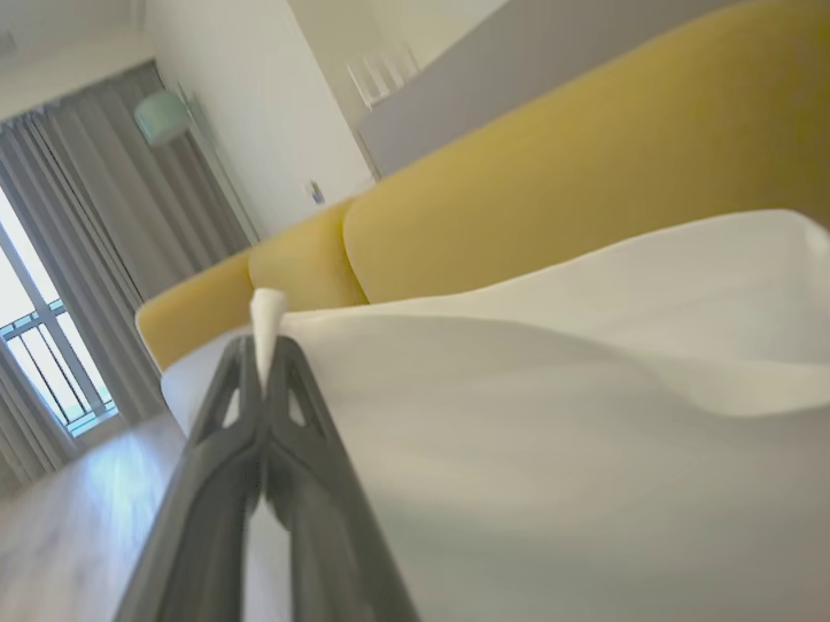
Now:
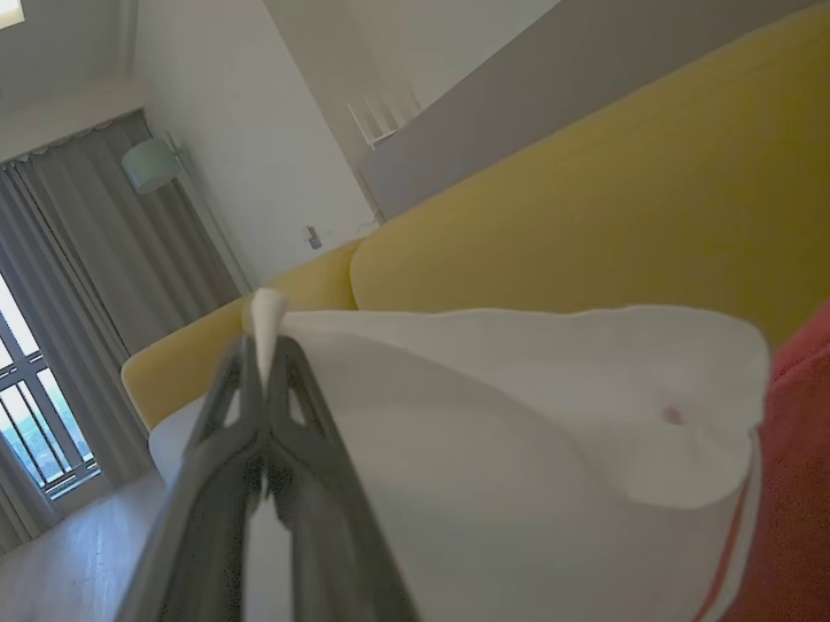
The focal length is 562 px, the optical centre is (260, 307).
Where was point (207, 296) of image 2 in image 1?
[217, 244]
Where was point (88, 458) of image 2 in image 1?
[107, 399]
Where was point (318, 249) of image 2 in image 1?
[320, 204]
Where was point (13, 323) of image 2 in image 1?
[33, 270]
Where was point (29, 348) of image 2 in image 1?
[49, 295]
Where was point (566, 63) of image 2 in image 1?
[538, 39]
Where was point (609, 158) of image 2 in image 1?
[548, 138]
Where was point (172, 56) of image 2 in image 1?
[183, 9]
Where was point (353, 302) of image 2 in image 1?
[346, 262]
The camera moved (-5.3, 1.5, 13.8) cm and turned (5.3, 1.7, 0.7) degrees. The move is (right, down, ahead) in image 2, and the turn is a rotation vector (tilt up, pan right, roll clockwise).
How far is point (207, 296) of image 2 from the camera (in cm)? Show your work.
Same point in image 1: (217, 244)
Lens distortion: small
Corrected for the turn = (217, 244) rotated by (-5.3, -1.7, -0.7) degrees = (200, 297)
Shift in x = 200 - 207 = -7 px, too small to triangulate
Depth ≈ 361.7 cm
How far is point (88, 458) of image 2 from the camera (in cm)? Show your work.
Same point in image 1: (107, 399)
Lens distortion: small
Corrected for the turn = (107, 399) rotated by (-5.3, -1.7, -0.7) degrees = (87, 456)
Shift in y = 456 - 458 = -2 px, too small to triangulate
Depth ≈ 343.1 cm
